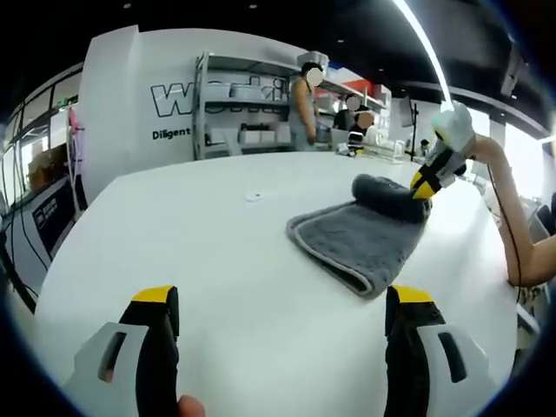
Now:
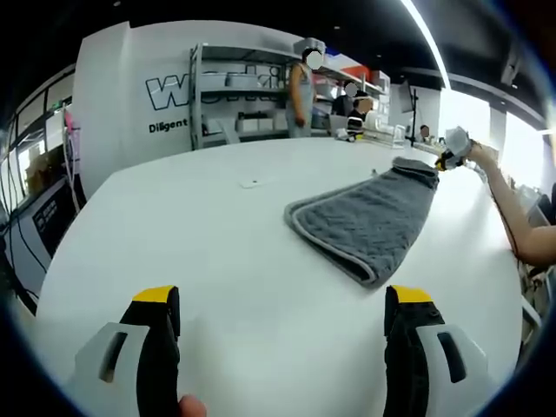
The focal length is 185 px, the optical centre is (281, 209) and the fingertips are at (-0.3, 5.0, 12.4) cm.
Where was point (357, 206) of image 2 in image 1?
[356, 221]
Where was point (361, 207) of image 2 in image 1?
[360, 222]
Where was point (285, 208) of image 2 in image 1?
[287, 223]
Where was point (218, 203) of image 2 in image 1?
[222, 215]
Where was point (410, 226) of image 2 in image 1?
[406, 241]
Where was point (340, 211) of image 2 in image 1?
[339, 226]
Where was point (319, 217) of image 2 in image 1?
[319, 232]
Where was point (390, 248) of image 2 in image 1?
[387, 262]
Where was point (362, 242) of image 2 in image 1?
[360, 256]
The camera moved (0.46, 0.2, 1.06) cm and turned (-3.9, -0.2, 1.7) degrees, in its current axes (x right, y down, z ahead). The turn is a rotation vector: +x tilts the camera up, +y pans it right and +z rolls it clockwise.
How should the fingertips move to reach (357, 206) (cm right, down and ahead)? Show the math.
Match in image 1: (356, 221)
Lens distortion: small
Without the rotation = (356, 221) rotated by (3.9, 0.2, -1.7) degrees = (357, 206)
Shift in x = 357 - 357 = 0 px, too small to triangulate
Depth by eye: about 28.4 cm
Right of the camera: about 12.4 cm
Down from the camera: about -0.5 cm
Offset = (right, down, depth) - fingertips = (12.4, -0.5, 28.4) - (-0.3, 5.0, 12.4) = (12.7, -5.5, 16.0) cm
Between the fingers? no
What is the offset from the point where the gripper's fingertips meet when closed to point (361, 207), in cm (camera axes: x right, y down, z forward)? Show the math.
Match in image 1: (360, 222)
Lens distortion: small
Without the rotation = (360, 222) rotated by (3.9, 0.2, -1.7) degrees = (361, 207)
Shift in x = 361 - 361 = 0 px, too small to triangulate
Depth by eye: about 28.3 cm
Right of the camera: about 13.2 cm
Down from the camera: about -0.3 cm
Offset = (right, down, depth) - fingertips = (13.2, -0.3, 28.3) - (-0.3, 5.0, 12.4) = (13.5, -5.3, 15.9) cm
Between the fingers? no
